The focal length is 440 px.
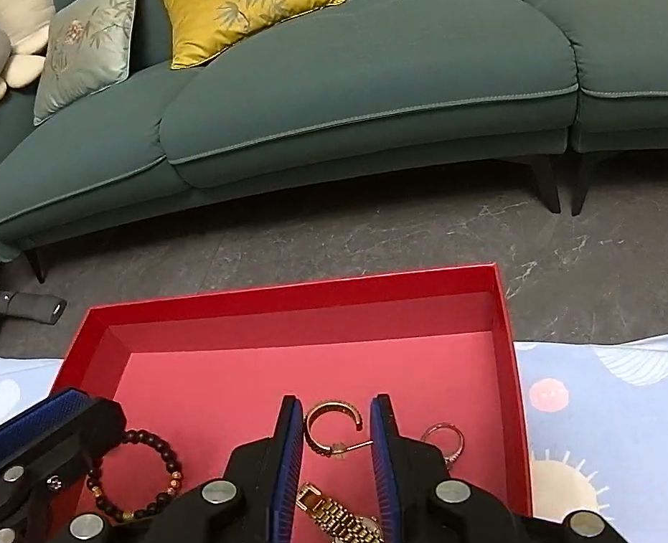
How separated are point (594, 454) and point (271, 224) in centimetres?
92.1

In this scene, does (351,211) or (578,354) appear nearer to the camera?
(578,354)

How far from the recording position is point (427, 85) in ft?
1.934

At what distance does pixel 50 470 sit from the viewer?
9.9 cm

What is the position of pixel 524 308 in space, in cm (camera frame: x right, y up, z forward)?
(31.5, -5.8, 68.4)

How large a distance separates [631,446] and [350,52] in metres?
0.665

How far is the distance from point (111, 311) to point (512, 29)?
2.186ft

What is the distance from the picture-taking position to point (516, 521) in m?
0.067

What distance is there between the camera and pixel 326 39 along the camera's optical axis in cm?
70.3

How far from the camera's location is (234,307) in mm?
229

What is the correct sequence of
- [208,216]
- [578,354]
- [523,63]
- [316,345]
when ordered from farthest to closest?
[208,216], [523,63], [316,345], [578,354]

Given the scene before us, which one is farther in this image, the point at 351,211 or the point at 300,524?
the point at 351,211

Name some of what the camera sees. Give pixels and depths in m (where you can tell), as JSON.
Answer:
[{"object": "gold hoop", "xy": [332, 419]}, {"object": "gold watch", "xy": [349, 527], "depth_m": 0.162}]

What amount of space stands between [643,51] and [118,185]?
3.104 feet

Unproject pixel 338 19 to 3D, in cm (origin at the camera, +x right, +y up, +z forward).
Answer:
(0.8, 48.9, 75.5)

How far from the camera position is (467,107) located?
59.3 cm

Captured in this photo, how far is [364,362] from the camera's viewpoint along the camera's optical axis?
0.226 metres

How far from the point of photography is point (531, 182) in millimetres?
881
